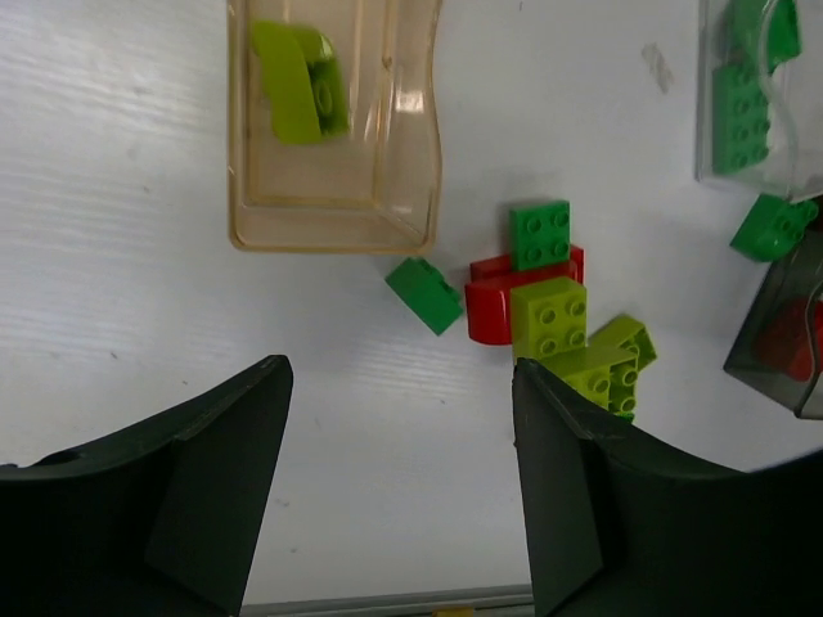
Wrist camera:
Operator: left or right: which way does the red rounded lego at (494,296) go to reach the yellow-green lego at (298,80)?
Robot: left
Operator: From the camera's view, does the yellow-green lego at (298,80) sit to the right or to the left of the green lego at (540,234)?
Robot: left
Operator: Picture-wise, does getting the red rounded lego at (494,296) to the yellow-green lego at (298,80) require moving it down or up?
Robot: up
Operator: If you start at the yellow-green lego at (298,80) and move toward the green lego at (540,234) in the picture, do you go down or up?
Robot: down
